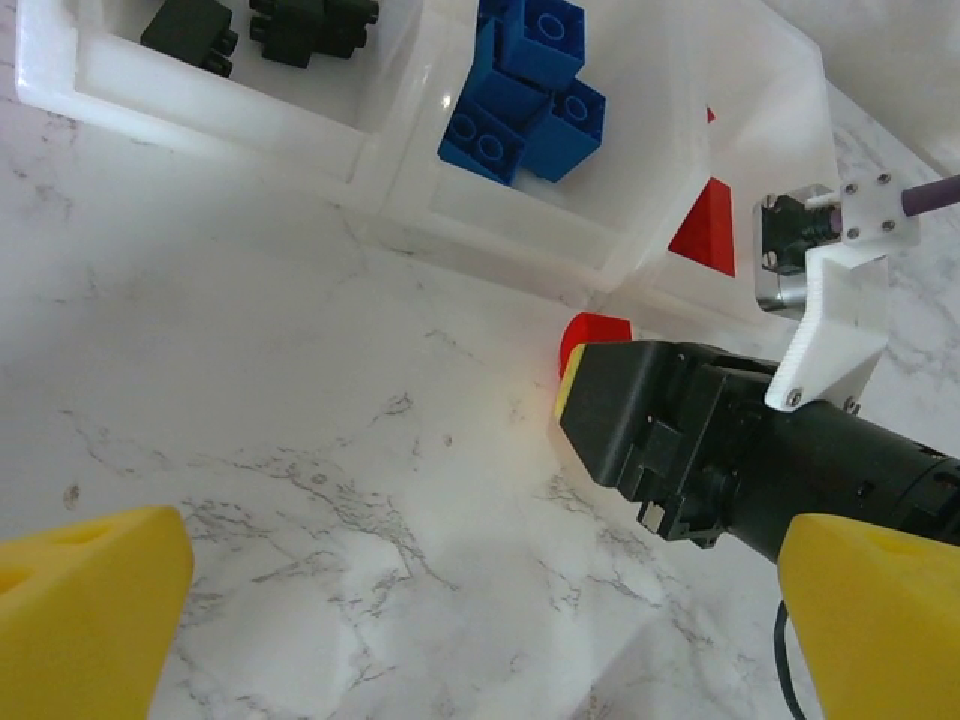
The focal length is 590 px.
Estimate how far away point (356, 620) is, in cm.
21.7
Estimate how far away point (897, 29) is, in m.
0.507
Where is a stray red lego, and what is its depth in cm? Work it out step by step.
Pixel: (588, 329)
Opposite edges: (560, 350), (621, 318)
Size in the image = √((621 − 560)² + (350 − 318)²) = 69 px
Physical size ≈ 3.3 cm
Distance from the camera = focal length × physical size ÷ size in the image = 590 × 3.3 ÷ 69 = 28.2 cm
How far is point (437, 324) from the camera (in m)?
0.266
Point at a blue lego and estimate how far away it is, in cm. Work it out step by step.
Pixel: (542, 53)
Opposite edges: (503, 45), (584, 45)
Size in the image = 584 − 503 = 81 px
Physical size ≈ 3.6 cm
Distance from the camera = focal length × physical size ÷ size in the image = 590 × 3.6 ÷ 81 = 26.2 cm
